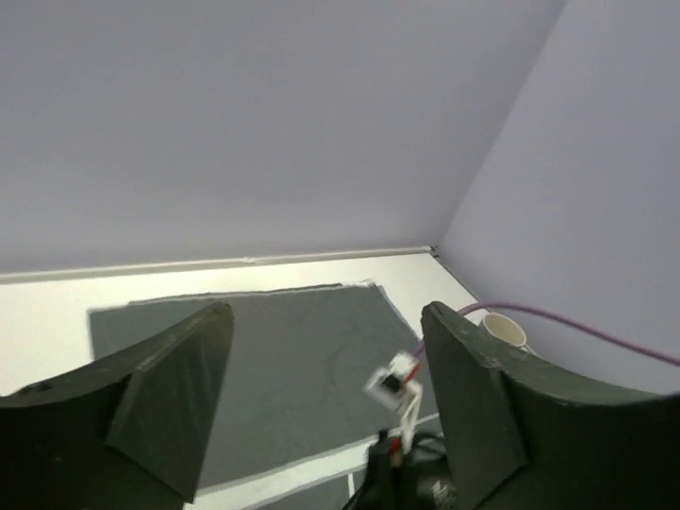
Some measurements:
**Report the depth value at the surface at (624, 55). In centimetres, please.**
Somewhere near 75.1 centimetres.

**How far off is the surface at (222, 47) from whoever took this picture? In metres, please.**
Its depth is about 0.586 metres.

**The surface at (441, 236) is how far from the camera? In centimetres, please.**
About 114.1 centimetres.

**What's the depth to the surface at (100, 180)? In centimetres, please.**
It's about 62.0 centimetres away.

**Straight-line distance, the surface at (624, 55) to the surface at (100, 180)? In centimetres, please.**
approx 92.4 centimetres

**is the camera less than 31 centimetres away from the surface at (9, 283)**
nope

